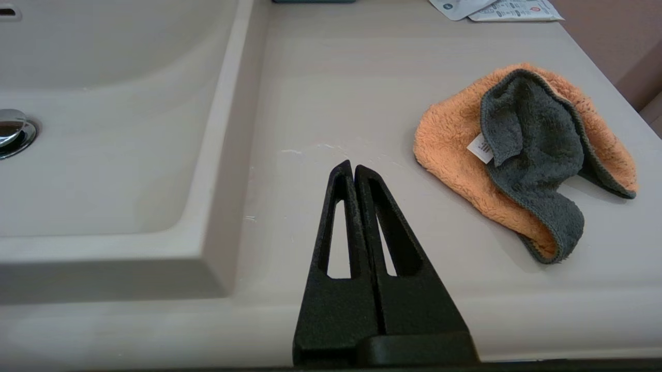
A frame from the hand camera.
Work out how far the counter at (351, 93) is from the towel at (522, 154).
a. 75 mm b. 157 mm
b.
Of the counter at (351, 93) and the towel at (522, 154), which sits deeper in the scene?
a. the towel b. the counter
b.
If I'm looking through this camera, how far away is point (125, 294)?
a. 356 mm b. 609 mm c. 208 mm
c.
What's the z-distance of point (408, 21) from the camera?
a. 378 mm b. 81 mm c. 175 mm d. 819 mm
a.
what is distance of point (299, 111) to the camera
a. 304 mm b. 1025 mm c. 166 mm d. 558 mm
a.
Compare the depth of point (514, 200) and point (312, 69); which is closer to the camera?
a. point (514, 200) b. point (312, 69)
a.
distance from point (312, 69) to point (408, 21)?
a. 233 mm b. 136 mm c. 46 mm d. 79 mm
b.
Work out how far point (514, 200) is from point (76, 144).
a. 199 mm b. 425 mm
b.
